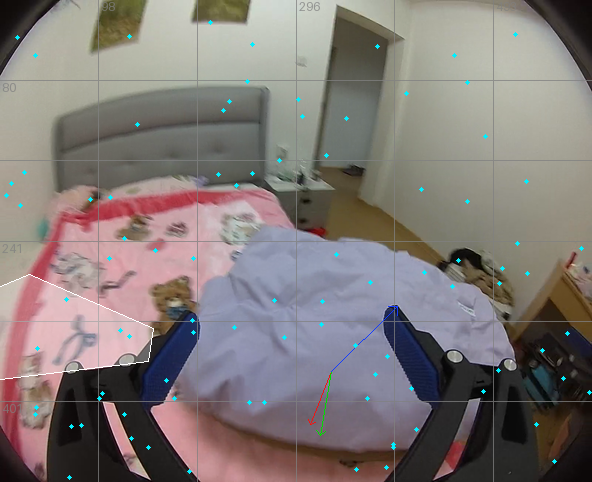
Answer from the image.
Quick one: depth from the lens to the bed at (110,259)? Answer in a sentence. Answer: Along the camera's viewing axis, the bed at (110,259) is 648 mm out.
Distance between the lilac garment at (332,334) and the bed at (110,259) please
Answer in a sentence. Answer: Taking depth into account, the lilac garment at (332,334) and the bed at (110,259) are 838 mm apart.
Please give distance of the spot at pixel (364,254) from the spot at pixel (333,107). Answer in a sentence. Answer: The segment joining the spot at pixel (364,254) and the spot at pixel (333,107) has a length of 3507 mm.
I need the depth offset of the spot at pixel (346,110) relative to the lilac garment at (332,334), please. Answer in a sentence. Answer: Relative to the lilac garment at (332,334), the spot at pixel (346,110) is further back by 2856 mm.
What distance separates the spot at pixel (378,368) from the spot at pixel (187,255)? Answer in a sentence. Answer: From the spot at pixel (378,368) to the spot at pixel (187,255) it is 708 mm.
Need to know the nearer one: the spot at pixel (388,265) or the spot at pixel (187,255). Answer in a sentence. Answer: Of the spot at pixel (388,265) and the spot at pixel (187,255), the one in front from the camera's view is the spot at pixel (388,265).
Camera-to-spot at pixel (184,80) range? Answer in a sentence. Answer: The estimated depth of the spot at pixel (184,80) from the camera is 1083 mm.
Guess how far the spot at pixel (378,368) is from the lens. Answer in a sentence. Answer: The spot at pixel (378,368) lies at roughly 187 mm from the camera.
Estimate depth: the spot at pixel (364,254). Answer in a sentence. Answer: The picture puts the spot at pixel (364,254) at a depth of 318 mm.
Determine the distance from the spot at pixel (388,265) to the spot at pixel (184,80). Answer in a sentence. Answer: Measured in 3D, the distance from the spot at pixel (388,265) to the spot at pixel (184,80) is 1643 mm.
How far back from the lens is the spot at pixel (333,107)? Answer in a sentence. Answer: The picture puts the spot at pixel (333,107) at a depth of 2998 mm.
